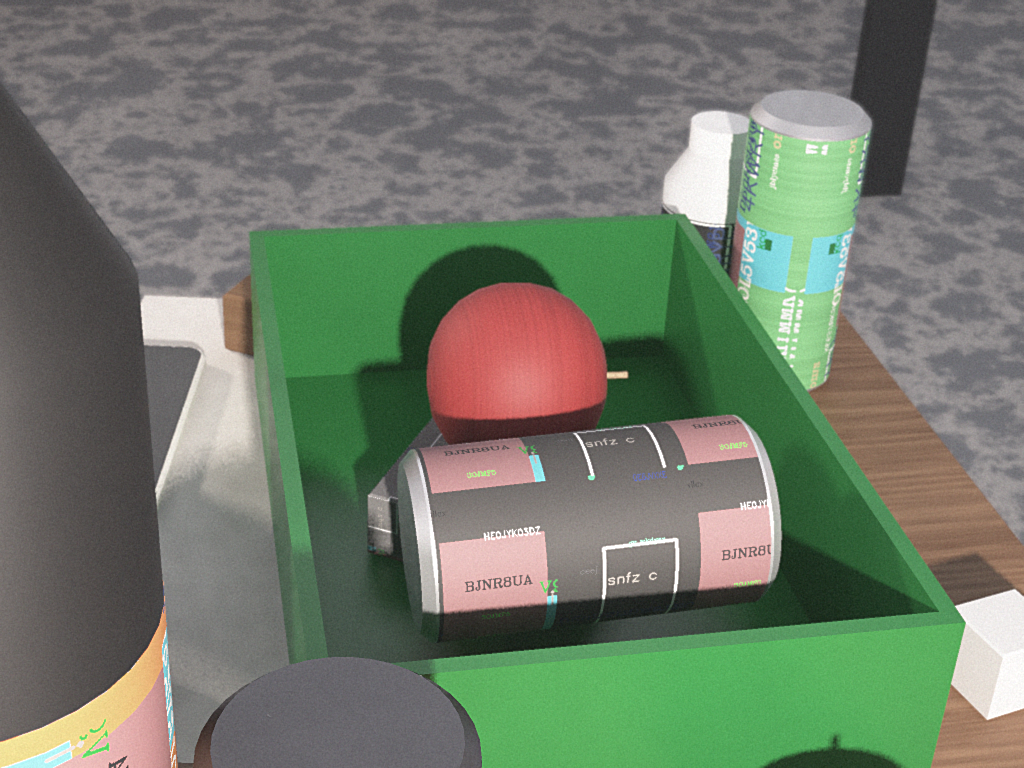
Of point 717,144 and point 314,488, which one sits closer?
point 314,488

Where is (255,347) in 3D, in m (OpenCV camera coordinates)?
(-0.114, -0.016, 0.710)

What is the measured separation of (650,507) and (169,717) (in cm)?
20.5

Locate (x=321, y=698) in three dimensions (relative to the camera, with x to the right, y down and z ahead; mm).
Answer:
(-45, 74, 379)

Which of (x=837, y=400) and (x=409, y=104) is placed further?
(x=409, y=104)

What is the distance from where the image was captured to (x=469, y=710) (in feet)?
1.54

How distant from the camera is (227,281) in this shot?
2.55 m

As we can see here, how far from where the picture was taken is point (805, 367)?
740 mm

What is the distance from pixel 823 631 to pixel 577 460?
100 mm

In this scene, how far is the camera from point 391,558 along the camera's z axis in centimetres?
62.2

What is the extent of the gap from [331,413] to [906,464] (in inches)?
10.05

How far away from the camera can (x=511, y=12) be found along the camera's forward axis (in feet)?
12.49

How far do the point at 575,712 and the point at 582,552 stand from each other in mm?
61

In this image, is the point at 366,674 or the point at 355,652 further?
the point at 355,652

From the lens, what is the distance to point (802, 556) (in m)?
0.60

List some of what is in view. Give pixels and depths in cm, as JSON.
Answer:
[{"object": "can", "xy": [586, 527], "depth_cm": 52.0}]

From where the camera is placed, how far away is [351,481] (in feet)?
2.19

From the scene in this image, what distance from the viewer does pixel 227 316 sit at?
0.75 metres
